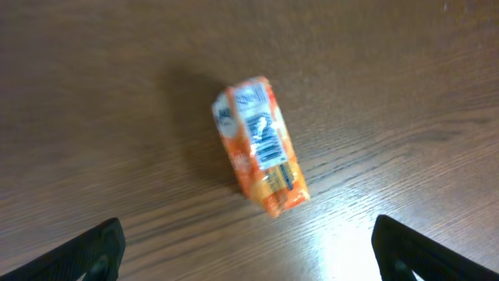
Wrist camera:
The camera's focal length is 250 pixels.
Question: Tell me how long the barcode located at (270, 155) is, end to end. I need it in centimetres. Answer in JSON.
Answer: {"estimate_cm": 2.8}

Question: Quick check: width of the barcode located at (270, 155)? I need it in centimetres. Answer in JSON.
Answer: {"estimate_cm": 1.5}

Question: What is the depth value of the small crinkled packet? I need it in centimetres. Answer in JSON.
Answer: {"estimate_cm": 13.1}

